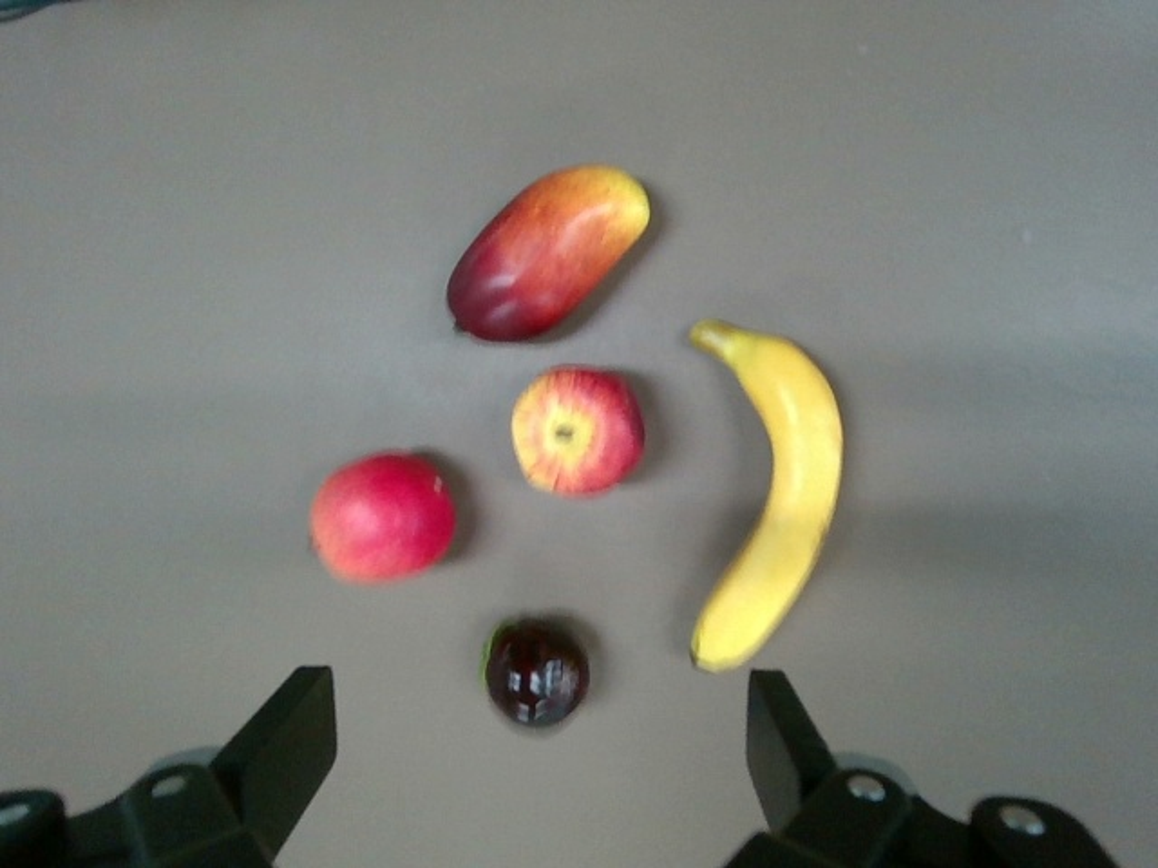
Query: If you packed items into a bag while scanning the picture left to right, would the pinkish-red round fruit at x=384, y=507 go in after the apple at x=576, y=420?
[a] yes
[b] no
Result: b
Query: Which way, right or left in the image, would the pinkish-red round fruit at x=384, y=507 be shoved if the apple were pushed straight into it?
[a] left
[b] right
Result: a
